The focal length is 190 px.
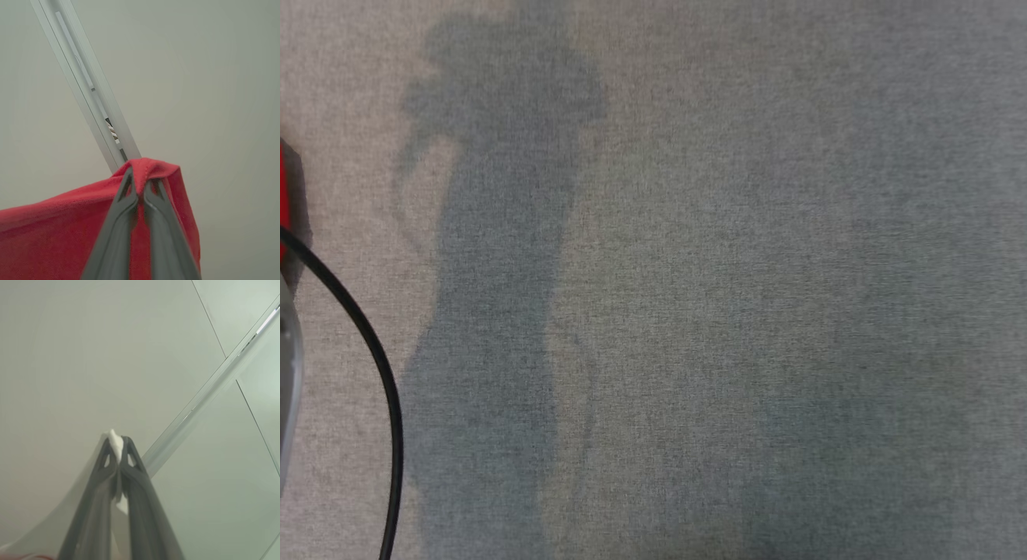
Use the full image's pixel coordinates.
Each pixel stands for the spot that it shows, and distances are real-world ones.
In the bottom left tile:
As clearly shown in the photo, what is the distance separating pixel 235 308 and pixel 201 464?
0.43 metres

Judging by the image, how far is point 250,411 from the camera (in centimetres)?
66.4

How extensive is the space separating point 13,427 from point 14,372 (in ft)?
0.33

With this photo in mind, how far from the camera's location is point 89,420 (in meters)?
0.40

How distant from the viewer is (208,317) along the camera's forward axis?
50.3 centimetres

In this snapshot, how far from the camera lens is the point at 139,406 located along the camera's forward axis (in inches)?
17.92

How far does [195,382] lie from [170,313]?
0.594 ft

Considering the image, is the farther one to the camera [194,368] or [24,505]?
[194,368]

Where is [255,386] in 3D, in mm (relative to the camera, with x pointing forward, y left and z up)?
(642, -368, 106)

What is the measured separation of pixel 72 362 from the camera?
1.165 ft

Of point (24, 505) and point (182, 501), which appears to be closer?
point (24, 505)

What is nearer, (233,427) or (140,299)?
(140,299)

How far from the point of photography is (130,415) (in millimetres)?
448

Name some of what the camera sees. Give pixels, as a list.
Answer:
- garment [112,435]

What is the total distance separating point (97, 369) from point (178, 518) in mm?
509

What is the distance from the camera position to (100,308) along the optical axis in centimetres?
36.0

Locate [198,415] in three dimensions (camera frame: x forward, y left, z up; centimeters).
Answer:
(52.9, -15.5, 1.3)

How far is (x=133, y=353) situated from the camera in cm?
41.7
